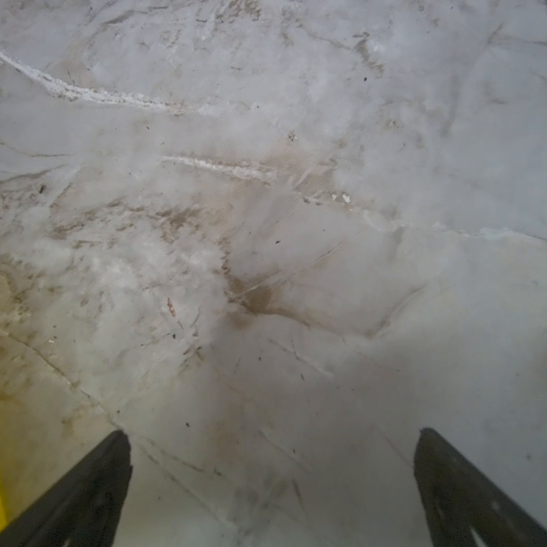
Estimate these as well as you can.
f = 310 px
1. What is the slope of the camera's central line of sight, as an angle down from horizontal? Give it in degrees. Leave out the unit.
69
